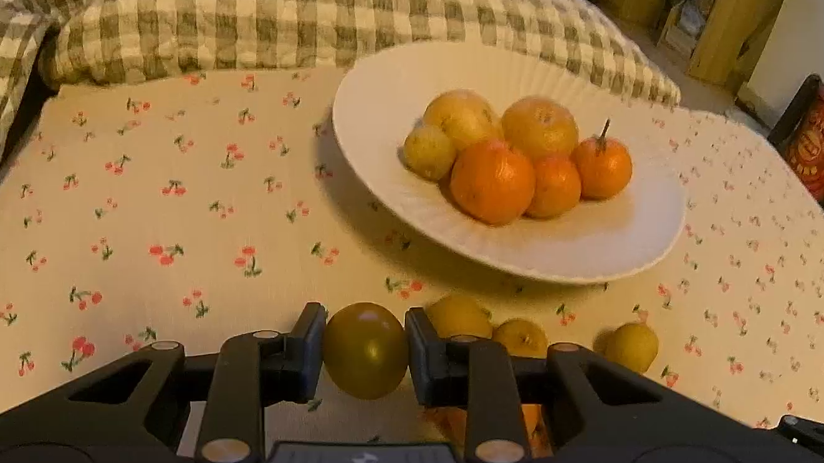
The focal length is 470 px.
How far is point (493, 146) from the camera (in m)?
0.213
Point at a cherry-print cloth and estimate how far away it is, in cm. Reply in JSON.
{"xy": [159, 207], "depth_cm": 23.0}
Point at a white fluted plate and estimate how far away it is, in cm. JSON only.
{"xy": [596, 243], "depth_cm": 21.3}
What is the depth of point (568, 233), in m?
0.225
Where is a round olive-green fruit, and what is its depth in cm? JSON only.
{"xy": [365, 351], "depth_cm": 13.2}
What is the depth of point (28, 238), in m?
0.201
